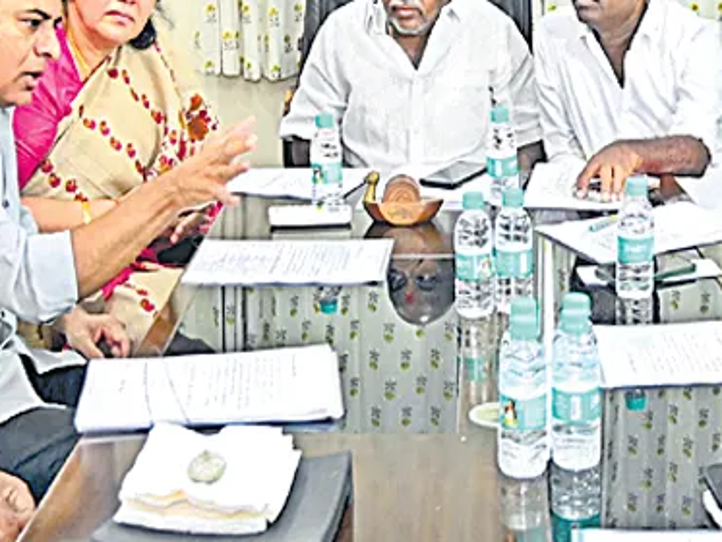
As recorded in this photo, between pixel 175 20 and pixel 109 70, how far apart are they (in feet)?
4.86

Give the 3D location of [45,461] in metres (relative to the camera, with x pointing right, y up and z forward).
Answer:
(-0.45, -0.27, 2.34)

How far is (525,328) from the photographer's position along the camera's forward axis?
5.61ft

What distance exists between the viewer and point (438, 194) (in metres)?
3.04

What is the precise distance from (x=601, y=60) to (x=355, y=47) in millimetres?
551

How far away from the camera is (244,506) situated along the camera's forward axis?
1.51 m

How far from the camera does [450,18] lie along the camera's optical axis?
3715mm

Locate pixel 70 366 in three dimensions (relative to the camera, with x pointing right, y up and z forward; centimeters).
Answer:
(-49, -16, 276)

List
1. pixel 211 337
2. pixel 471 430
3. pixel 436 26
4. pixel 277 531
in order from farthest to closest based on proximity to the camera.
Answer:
pixel 436 26 > pixel 211 337 > pixel 471 430 > pixel 277 531

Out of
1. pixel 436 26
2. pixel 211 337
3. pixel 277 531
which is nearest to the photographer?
pixel 277 531

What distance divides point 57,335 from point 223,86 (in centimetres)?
207

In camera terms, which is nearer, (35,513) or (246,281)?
(35,513)

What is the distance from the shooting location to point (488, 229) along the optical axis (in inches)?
96.1

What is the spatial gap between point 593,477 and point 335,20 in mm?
2228

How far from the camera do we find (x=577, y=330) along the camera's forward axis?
69.4 inches

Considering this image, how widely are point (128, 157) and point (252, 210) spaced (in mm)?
401

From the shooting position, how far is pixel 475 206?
2.40 metres

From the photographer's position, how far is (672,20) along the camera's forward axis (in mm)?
3645

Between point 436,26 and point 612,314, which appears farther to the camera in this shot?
point 436,26

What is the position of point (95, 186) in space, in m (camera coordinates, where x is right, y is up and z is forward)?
(-0.52, 0.16, 3.21)

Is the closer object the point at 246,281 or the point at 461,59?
the point at 246,281

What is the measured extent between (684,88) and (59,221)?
4.62 ft

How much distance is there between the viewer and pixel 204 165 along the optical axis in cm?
248
